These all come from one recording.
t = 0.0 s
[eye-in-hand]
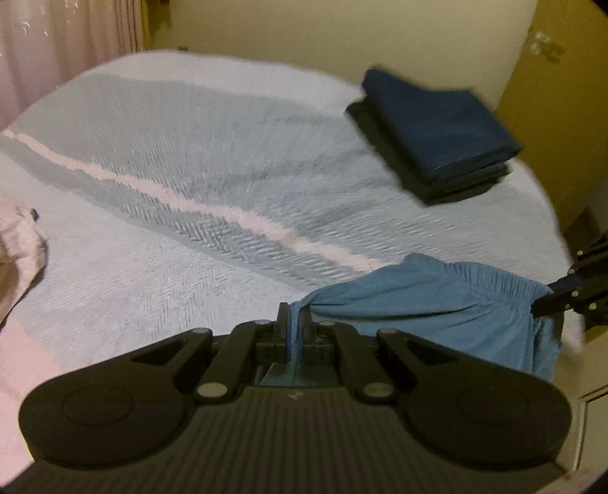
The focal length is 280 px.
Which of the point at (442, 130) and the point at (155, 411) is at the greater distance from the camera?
point at (442, 130)
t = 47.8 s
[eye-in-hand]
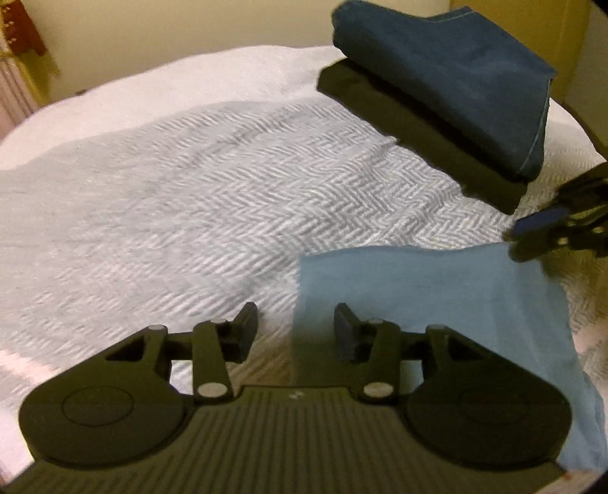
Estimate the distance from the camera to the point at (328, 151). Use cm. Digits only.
25.9
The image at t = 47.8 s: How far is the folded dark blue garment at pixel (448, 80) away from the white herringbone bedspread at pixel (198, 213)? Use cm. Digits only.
26.8
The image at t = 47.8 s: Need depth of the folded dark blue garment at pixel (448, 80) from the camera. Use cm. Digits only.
21.2
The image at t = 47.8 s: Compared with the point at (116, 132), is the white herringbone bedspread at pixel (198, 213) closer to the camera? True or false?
True
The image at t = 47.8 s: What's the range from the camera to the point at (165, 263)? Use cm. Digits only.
20.7
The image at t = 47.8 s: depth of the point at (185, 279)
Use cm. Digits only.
19.9
